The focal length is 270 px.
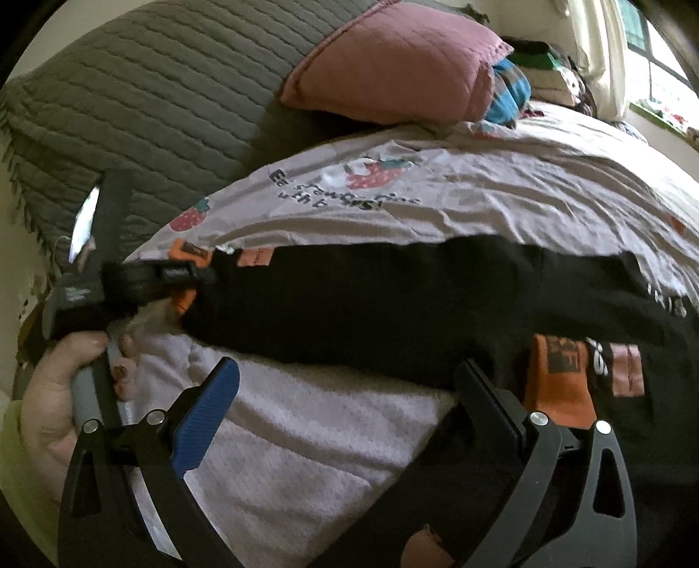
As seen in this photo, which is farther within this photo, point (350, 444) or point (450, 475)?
point (350, 444)

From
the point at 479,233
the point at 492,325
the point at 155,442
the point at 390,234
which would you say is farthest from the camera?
the point at 390,234

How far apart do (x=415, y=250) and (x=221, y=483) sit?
0.244 meters

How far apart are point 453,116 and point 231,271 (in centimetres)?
47.8

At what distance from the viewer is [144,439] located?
52 millimetres

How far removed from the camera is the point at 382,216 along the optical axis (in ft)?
0.972

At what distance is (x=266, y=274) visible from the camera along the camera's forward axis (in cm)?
25.7

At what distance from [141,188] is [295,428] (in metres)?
0.512

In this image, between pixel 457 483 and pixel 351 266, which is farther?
pixel 351 266

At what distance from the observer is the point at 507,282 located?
0.195 meters

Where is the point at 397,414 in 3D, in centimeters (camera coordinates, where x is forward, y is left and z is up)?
(15.0, -3.1, -7.8)

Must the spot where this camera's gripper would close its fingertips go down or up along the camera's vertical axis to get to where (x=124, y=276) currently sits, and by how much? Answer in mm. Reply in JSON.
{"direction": "up", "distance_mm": 43}

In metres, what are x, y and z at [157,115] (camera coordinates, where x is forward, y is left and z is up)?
(0.338, 0.368, 0.332)

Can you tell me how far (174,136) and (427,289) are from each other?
52.9 cm

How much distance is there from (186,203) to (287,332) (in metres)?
0.428

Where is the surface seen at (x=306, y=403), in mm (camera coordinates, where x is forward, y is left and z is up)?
(161, 26, -75)

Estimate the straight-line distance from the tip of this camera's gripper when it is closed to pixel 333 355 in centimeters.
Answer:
5.5

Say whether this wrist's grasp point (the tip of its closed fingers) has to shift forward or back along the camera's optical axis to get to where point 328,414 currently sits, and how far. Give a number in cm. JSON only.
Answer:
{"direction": "forward", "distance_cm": 2.5}

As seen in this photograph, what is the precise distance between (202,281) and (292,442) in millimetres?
176

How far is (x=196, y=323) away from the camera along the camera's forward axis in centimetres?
22.1

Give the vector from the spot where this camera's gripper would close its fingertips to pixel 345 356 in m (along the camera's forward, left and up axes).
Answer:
(0.050, 0.002, -0.011)

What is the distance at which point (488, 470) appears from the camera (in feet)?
0.340

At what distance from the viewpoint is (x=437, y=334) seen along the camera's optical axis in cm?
17.1

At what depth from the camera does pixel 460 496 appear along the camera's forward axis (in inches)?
3.72

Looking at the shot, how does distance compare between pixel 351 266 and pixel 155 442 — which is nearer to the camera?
pixel 155 442

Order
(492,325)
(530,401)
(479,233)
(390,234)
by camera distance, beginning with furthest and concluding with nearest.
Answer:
(390,234) → (479,233) → (492,325) → (530,401)

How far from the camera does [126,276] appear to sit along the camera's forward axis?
0.391 feet
